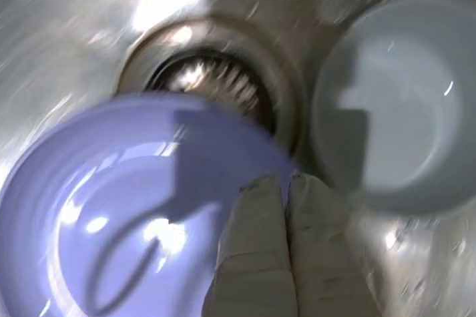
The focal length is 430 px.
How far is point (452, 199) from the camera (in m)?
0.263
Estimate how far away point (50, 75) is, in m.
0.251
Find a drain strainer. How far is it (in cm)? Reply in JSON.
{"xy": [206, 58], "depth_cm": 25.9}
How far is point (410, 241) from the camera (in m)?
0.282
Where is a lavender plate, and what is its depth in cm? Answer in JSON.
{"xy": [126, 181], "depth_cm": 25.4}
